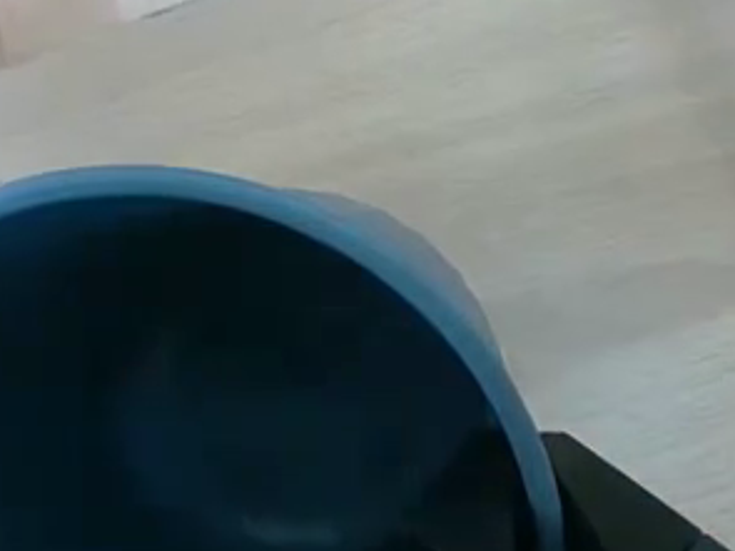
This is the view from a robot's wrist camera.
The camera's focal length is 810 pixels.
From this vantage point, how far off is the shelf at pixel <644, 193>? approx. 7.6 in
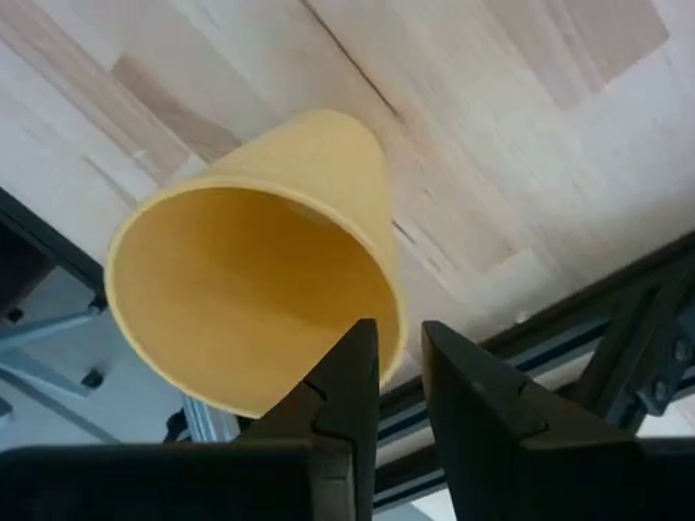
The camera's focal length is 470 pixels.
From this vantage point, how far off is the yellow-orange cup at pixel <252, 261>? approx. 7.2 in
